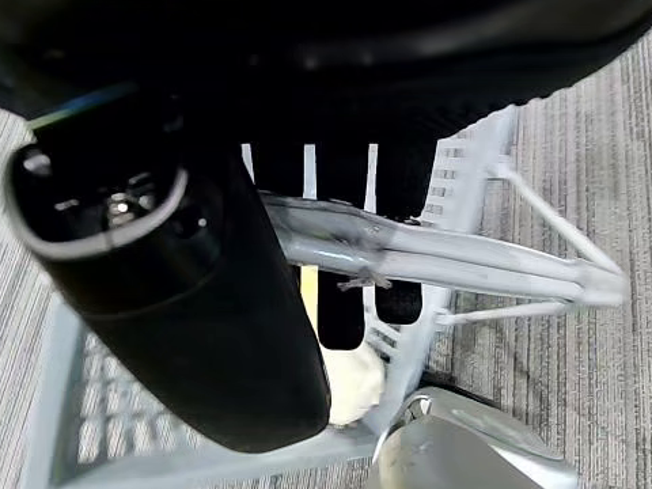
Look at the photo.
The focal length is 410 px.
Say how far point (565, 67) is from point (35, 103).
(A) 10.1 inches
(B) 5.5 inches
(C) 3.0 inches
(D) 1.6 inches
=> C
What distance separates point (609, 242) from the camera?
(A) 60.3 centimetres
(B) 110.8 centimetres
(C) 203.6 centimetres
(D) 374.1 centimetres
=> A
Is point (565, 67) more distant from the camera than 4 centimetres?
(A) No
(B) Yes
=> B
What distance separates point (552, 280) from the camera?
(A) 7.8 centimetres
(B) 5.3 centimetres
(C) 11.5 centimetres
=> C
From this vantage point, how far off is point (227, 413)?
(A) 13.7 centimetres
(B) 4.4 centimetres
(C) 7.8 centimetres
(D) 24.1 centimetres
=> C
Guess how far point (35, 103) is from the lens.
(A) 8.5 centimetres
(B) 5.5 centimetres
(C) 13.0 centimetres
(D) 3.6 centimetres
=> B
